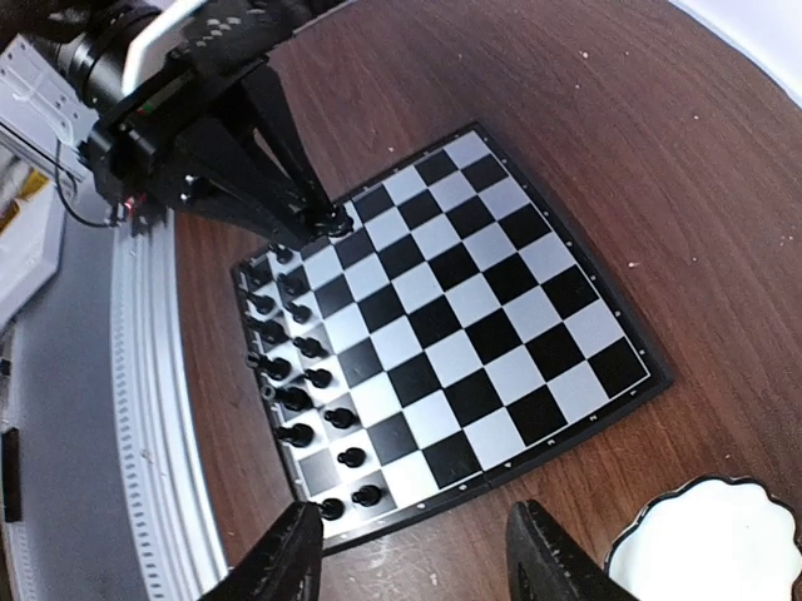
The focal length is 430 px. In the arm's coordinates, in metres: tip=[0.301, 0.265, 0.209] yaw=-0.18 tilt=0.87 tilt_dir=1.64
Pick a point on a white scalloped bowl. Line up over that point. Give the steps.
White scalloped bowl: pixel (711, 541)
Going straight down, the gripper lands at: (495, 491)
Error right in the picture ~ 0.145 m
Error up in the picture ~ -0.056 m
Picture right, in the arm's axes = (cos(yaw), sin(yaw)) = (cos(-0.18), sin(-0.18)) = (0.984, -0.179)
Picture up, in the arm's axes = (-sin(yaw), cos(yaw)) = (0.179, 0.984)
Move = error right * picture right + error up * picture up = 0.145 * (0.984, -0.179) + (-0.056) * (0.179, 0.984) = (0.133, -0.081) m
Target = tip + move = (0.301, 0.265) + (0.133, -0.081) = (0.434, 0.184) m
Length of the move = sqrt(0.133**2 + (-0.081)**2) = 0.156 m
Lined up before moving (within 0.02 m)? 0.156 >= 0.02, so no
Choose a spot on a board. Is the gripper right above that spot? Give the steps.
Board: pixel (483, 344)
Going straight down, the gripper lands at: (495, 491)
Error right in the picture ~ -0.002 m
Error up in the picture ~ 0.100 m
Picture right, in the arm's axes = (cos(yaw), sin(yaw)) = (cos(-0.18), sin(-0.18)) = (0.984, -0.179)
Picture up, in the arm's axes = (-sin(yaw), cos(yaw)) = (0.179, 0.984)
Move = error right * picture right + error up * picture up = -0.002 * (0.984, -0.179) + 0.100 * (0.179, 0.984) = (0.016, 0.099) m
Target = tip + move = (0.301, 0.265) + (0.016, 0.099) = (0.317, 0.364) m
Length of the move = sqrt(0.016**2 + 0.099**2) = 0.100 m
Lined up (within 0.02 m)? 0.100 >= 0.02, so no
